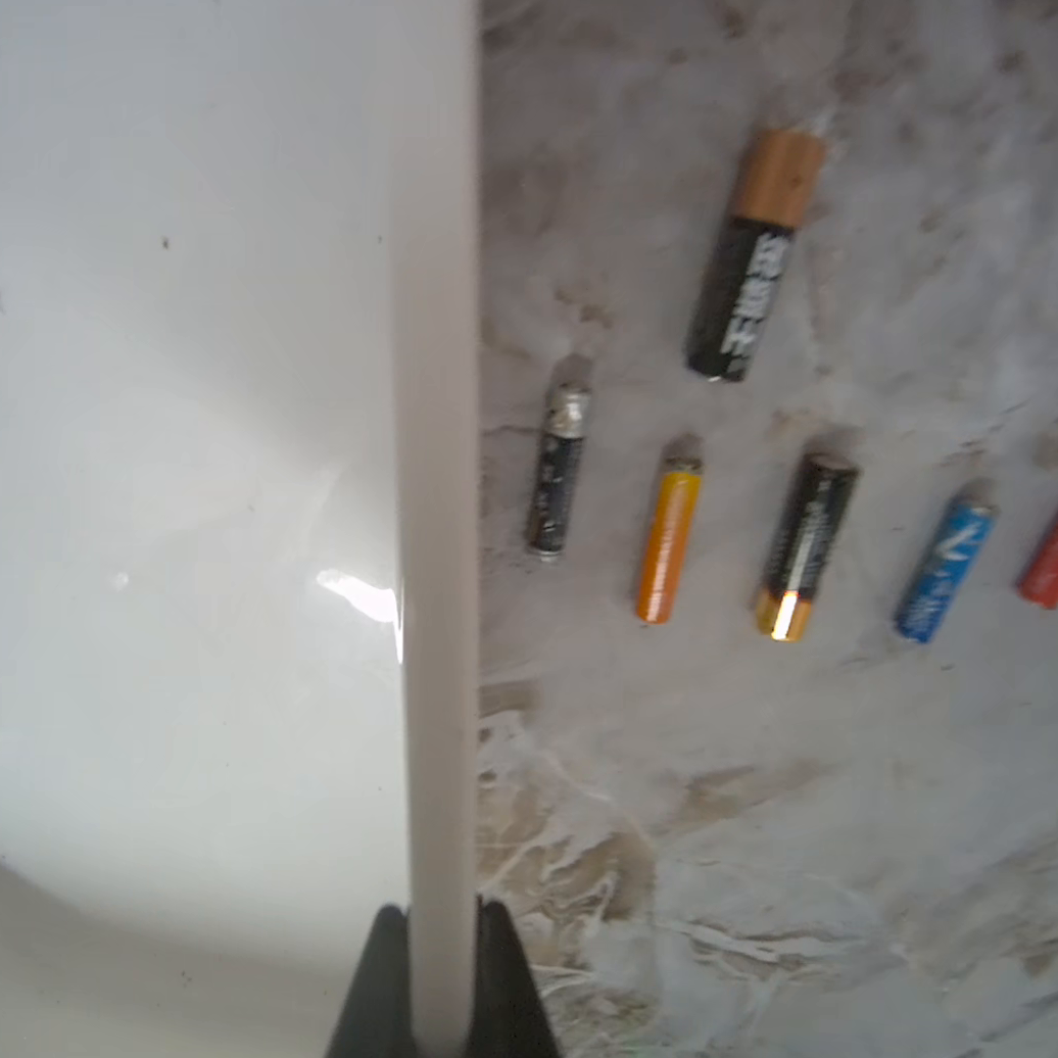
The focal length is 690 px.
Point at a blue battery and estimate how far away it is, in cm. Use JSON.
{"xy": [966, 521], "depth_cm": 19.6}
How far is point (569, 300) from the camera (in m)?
0.16
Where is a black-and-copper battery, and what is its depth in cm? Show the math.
Location: (823, 483)
Edge pixels: (771, 637), (834, 455)
Span in pixels = sqrt((834 - 771)^2 + (637 - 455)^2) = 193 px
True span: about 5.1 cm
Depth = focal length * true span / span in pixels = 690 * 5.1 / 193 = 18.2 cm
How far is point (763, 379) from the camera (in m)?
0.17
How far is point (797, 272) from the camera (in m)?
0.17
